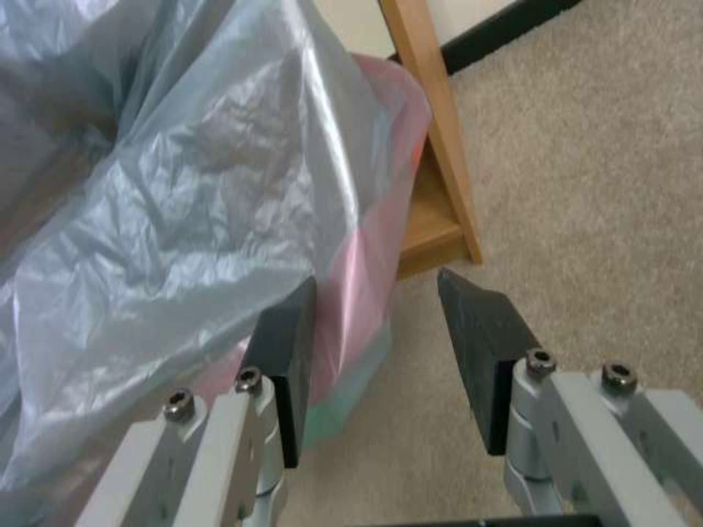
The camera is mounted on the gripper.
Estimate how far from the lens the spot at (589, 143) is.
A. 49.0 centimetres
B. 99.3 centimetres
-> A
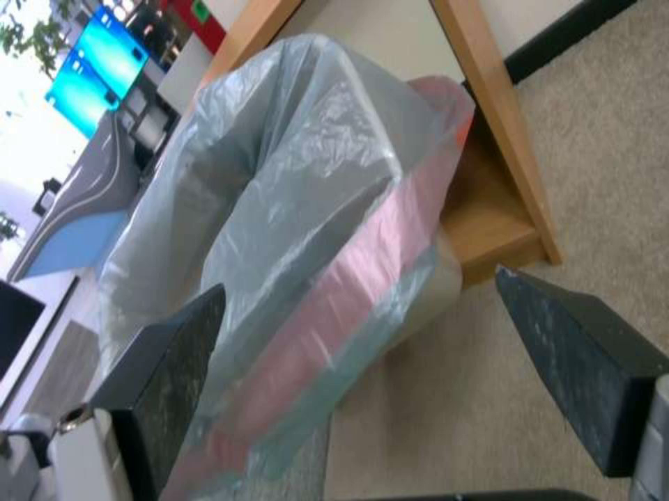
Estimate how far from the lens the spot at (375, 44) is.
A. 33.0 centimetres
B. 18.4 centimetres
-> A
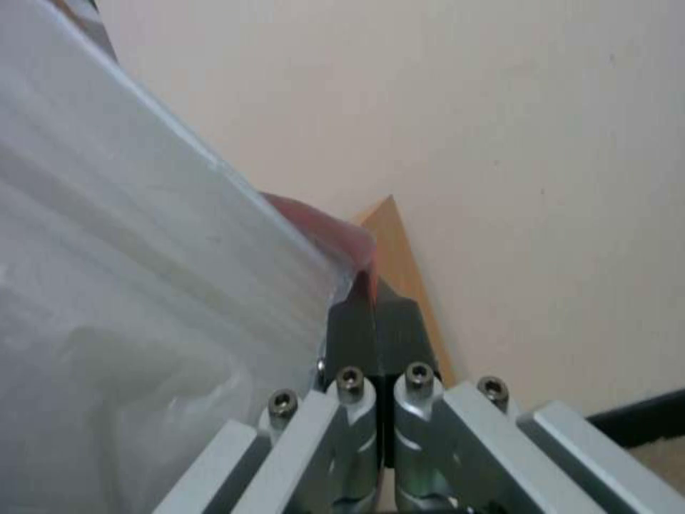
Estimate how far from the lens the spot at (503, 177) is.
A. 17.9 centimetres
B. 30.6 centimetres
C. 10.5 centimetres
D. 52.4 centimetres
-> D
